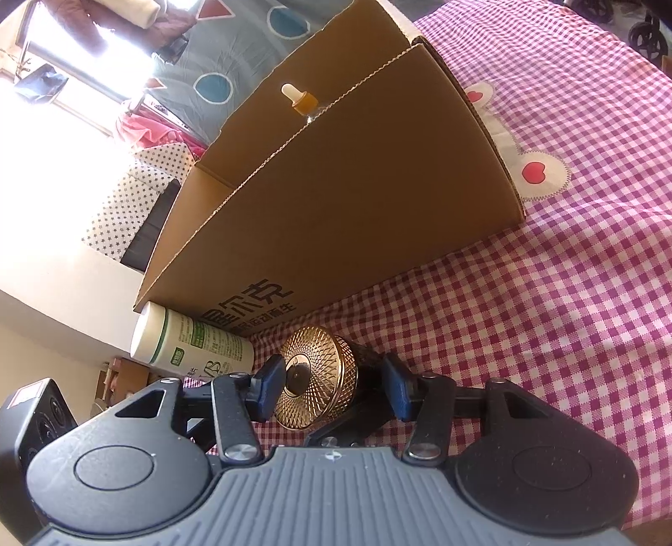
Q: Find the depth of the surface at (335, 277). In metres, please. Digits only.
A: 0.187
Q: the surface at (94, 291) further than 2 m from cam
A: Nope
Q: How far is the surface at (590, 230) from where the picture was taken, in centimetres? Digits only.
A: 10.5
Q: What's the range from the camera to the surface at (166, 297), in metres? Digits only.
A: 0.217
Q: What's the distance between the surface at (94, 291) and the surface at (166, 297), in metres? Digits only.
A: 0.831
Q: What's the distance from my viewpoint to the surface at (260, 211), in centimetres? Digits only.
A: 13.7
